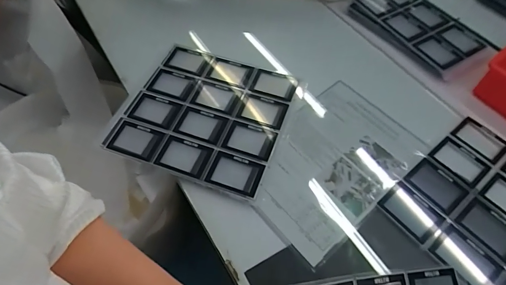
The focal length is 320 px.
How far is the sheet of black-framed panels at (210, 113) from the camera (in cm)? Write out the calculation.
Edge pixels: (126, 99), (272, 151)
Physical span ≈ 28.8 cm
Span in the image = √((272 - 126)² + (151 - 99)²) = 155 px
Distance = focal length · physical span / span in the image = 320 · 28.8 / 155 = 59.5 cm
